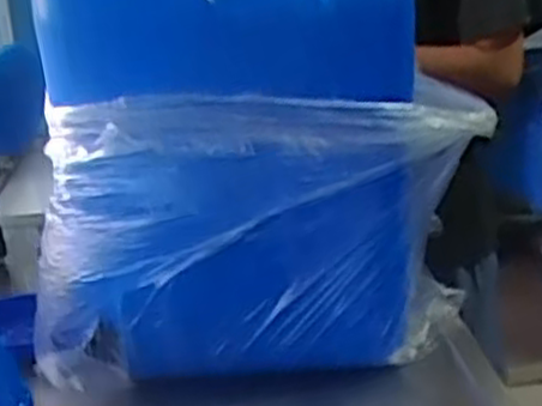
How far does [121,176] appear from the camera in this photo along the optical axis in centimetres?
75.9

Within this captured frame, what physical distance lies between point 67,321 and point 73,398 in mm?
94

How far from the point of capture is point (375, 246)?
0.811 meters

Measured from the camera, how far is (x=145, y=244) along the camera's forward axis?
76.7 centimetres

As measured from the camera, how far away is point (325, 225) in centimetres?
78.8

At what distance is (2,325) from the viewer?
99.5cm

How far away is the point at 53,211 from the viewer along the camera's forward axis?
80.2 cm

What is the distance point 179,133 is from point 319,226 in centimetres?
14.5

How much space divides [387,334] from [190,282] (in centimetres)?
19.5

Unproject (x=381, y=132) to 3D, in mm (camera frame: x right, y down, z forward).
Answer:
(93, -59, 773)

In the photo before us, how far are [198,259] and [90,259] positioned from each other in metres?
0.093

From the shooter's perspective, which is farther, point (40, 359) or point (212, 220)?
point (40, 359)

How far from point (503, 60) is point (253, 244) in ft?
2.328

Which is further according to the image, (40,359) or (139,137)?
(40,359)

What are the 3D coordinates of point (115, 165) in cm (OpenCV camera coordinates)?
(-13.0, -3.1, 75.8)

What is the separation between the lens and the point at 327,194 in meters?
0.778

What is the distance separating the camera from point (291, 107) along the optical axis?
0.757 meters

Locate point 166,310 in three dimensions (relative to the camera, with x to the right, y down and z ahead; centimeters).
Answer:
(-9.3, 9.6, 80.3)

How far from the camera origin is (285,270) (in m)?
0.795

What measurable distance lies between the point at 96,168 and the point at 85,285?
0.344 feet
